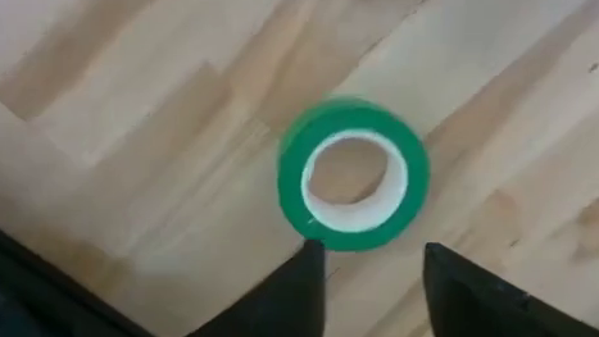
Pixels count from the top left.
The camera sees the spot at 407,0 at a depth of 0.176 m.
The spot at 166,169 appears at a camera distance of 0.190 m.
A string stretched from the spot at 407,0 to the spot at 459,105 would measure 0.054 m.
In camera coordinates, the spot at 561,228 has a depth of 0.221 m.
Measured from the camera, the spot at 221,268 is 0.209 m away.
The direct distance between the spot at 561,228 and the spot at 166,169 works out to 0.212 m.
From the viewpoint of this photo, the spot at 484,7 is 0.180 m away.
